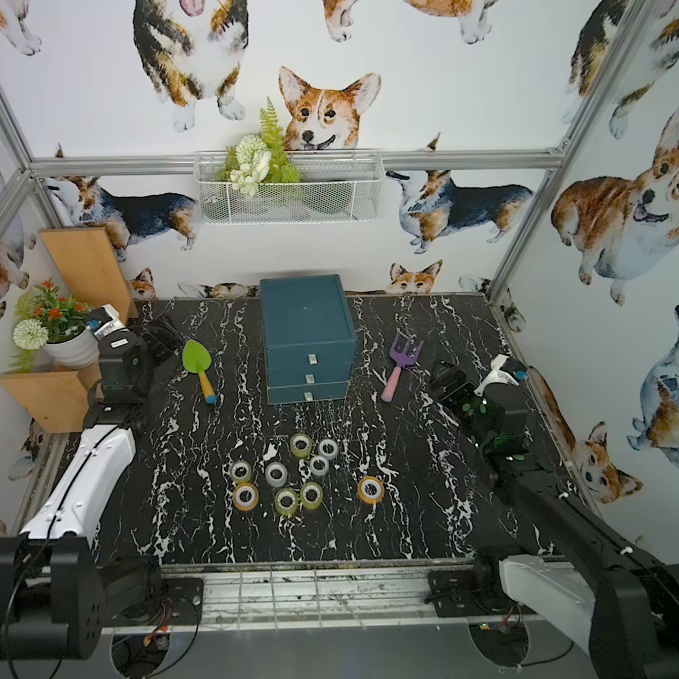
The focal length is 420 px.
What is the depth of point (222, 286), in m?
1.250
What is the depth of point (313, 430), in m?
0.970
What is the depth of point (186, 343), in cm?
111.8
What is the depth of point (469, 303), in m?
1.235
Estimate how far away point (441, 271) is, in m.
1.232
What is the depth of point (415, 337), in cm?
115.2
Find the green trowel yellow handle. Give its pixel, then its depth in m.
(196, 358), 1.103 m
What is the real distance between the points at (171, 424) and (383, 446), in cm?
48.8
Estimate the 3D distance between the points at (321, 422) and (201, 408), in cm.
28.7
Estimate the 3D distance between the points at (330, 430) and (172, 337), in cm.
42.5
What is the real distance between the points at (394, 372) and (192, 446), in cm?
52.4
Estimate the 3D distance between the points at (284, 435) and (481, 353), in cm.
57.1
